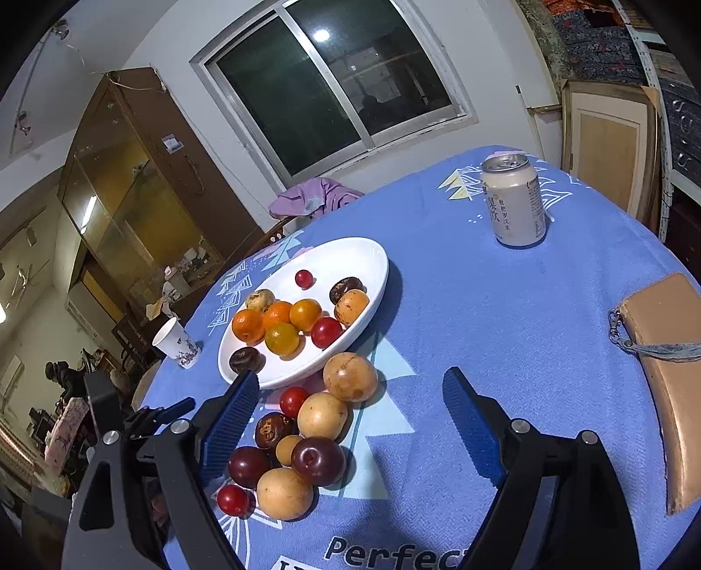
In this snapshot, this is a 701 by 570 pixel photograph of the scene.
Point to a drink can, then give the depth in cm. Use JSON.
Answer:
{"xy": [513, 199], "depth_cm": 21.8}

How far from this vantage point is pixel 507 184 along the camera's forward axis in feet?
0.702

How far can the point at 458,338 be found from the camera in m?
0.213

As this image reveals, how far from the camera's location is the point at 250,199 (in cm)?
149.1

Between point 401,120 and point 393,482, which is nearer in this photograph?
point 393,482

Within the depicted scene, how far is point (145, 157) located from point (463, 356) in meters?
1.487

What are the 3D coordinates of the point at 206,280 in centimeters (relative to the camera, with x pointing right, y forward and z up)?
(-72.0, 121.5, 3.0)

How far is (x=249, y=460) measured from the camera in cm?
17.5

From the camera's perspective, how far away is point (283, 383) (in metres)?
0.231

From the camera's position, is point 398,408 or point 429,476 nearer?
point 429,476

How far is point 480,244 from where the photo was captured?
0.957ft

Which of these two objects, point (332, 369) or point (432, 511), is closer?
point (432, 511)

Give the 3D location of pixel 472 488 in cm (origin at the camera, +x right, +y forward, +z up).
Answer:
(7.3, 11.5, -12.1)

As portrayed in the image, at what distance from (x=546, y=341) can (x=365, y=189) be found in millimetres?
1355

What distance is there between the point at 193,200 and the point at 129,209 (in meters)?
0.542

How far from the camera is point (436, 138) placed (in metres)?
1.161

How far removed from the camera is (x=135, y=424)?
0.199 meters

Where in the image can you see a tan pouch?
(666, 351)

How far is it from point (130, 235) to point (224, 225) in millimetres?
741
